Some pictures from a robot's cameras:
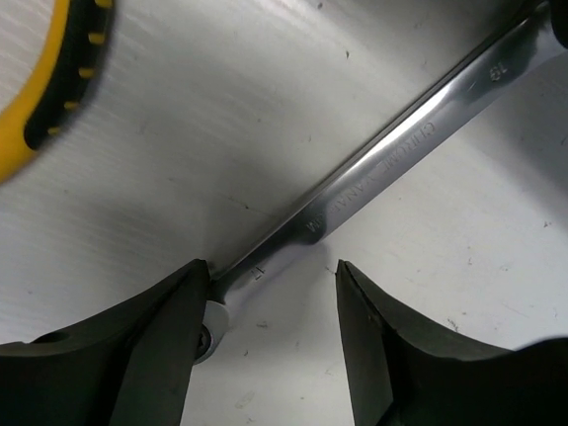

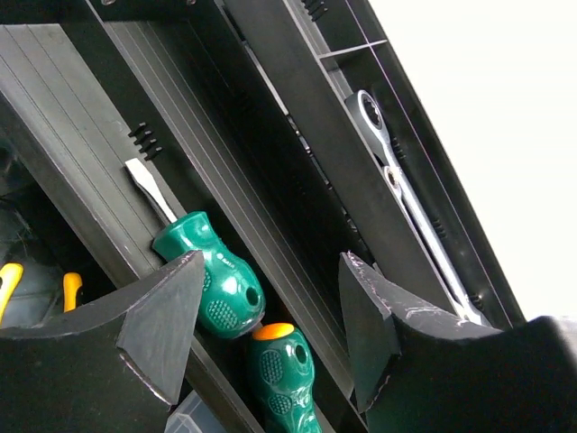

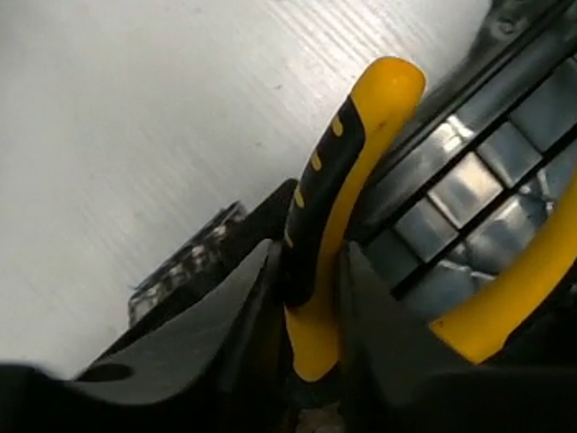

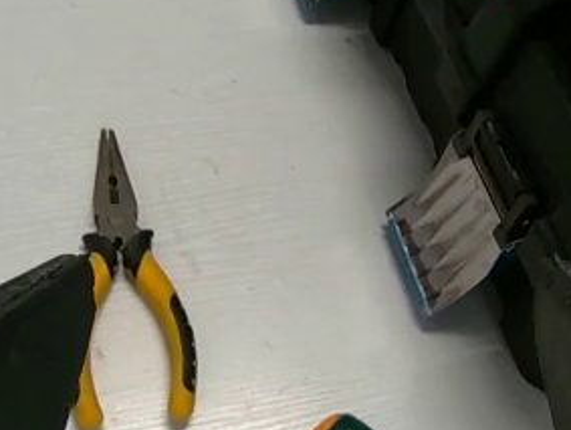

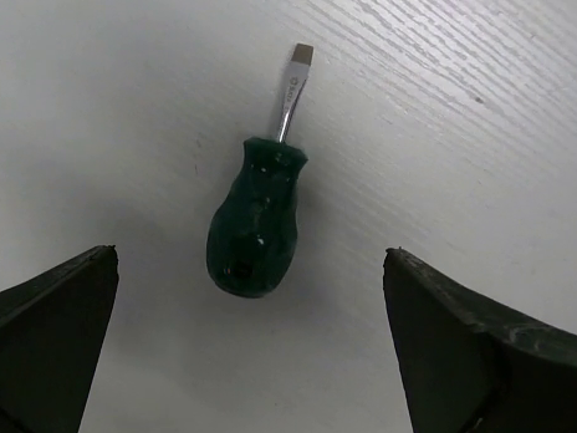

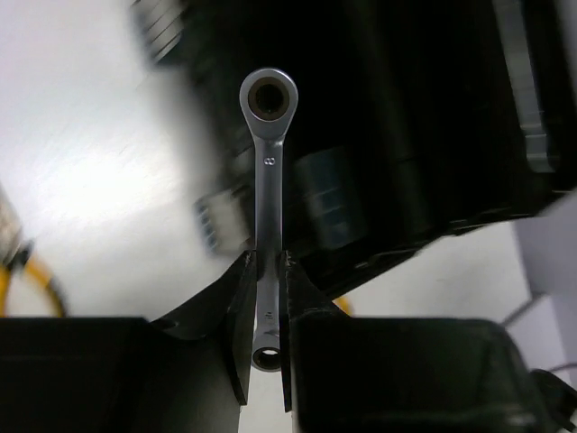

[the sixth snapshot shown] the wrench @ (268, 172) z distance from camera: 12.9 centimetres
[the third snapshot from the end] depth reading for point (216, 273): 40.4 centimetres
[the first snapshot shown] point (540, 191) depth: 16.6 centimetres
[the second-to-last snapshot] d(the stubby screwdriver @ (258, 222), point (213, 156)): 4.0 centimetres
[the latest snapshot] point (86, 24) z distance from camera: 36.3 centimetres
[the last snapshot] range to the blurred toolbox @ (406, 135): 36.3 centimetres
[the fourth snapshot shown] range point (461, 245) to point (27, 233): 21.2 centimetres
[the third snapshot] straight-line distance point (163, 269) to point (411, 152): 15.2 centimetres
